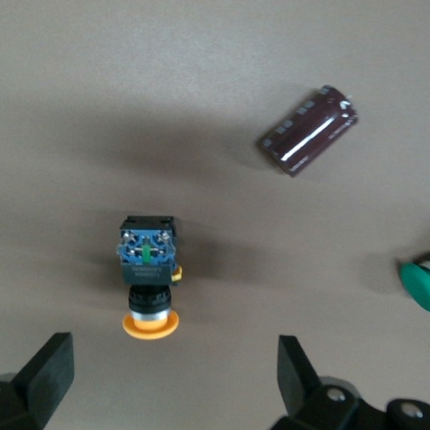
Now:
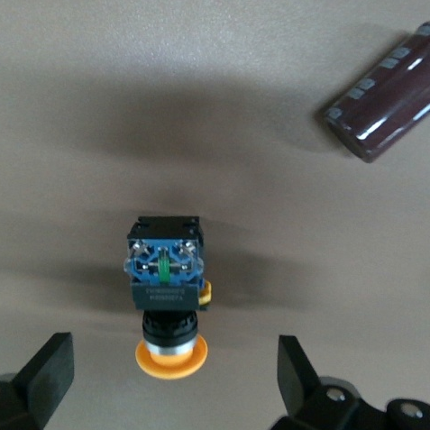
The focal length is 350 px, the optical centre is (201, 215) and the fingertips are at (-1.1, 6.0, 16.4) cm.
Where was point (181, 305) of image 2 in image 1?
[158, 281]
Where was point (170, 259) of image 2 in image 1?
[151, 245]
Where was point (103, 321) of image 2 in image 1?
[95, 302]
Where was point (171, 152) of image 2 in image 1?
[153, 167]
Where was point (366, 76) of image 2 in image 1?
[288, 118]
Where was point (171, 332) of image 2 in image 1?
[150, 302]
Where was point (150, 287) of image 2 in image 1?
[135, 266]
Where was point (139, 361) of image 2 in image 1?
[125, 327]
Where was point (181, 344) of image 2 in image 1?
[158, 312]
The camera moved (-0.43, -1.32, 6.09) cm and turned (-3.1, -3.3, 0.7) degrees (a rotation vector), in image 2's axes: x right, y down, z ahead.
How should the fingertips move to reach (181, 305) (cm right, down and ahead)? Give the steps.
Match in image 1: (158, 281)
Lens distortion: small
Without the rotation = (158, 281) rotated by (3.1, 3.3, -0.7) degrees = (179, 262)
Disparity in y = 262 - 305 = -43 px
Pixels from centre = 262 - 215 = 47 px
Depth = (focal length * move down - pixels from centre * move ahead) / disparity = (350 * (-1.32) - 47 * 6.09) / (-43) = (-462 - 286.23) / (-43) = -748.23 / (-43) = 17.4 cm
Right of the camera = (x - centre x) * depth / focal length = (181 - 201) * 17.4 / 350 = -1.0 cm
Down from the camera = (y - centre y) * depth / focal length = (305 - 215) * 17.4 / 350 = 4.5 cm
Offset = (right, down, depth) - fingertips = (-1.0, 4.5, 17.4) - (-1.1, 6.0, 16.4) = (0.1, -1.5, 1.0) cm
Between the fingers? maybe
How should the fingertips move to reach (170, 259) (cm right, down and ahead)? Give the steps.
Match in image 1: (151, 245)
Lens distortion: small
Without the rotation = (151, 245) rotated by (3.1, 3.3, -0.7) degrees = (172, 226)
Disparity in y = 226 - 259 = -33 px
Pixels from centre = 226 - 215 = 11 px
Depth = (focal length * move down - pixels from centre * move ahead) / disparity = (350 * (-1.32) - 11 * 6.09) / (-33) = (-462 - 66.99) / (-33) = -528.99 / (-33) = 16.0 cm
Right of the camera = (x - centre x) * depth / focal length = (170 - 201) * 16.0 / 350 = -1.4 cm
Down from the camera = (y - centre y) * depth / focal length = (259 - 215) * 16.0 / 350 = 2.0 cm
Offset = (right, down, depth) - fingertips = (-1.4, 2.0, 16.0) - (-1.1, 6.0, 16.4) = (-0.3, -4.0, -0.4) cm
Between the fingers? no
